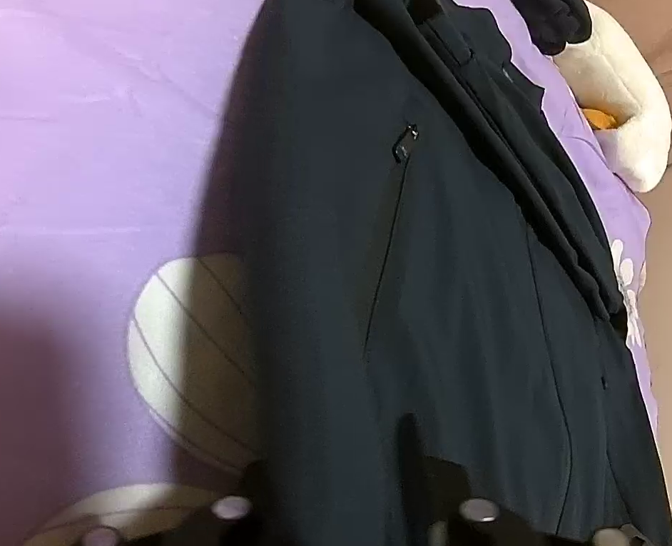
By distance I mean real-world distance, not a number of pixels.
Input: Can you measure point (x=374, y=15) to point (x=635, y=87)?
Output: 789mm.
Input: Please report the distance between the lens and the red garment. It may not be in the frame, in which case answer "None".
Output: None
Input: How far away from the viewer does the large dark navy jacket at (x=392, y=233) sit? It may not be in the frame, in which case answer "None".
Output: 183mm.
Input: Locate a white plush toy and estimate the distance from the camera (millimeters). It may not be in the frame, in which case answer "None".
Output: (x=627, y=98), 719mm
Input: Please report the distance between the lens and point (x=337, y=539).
Output: 71mm.
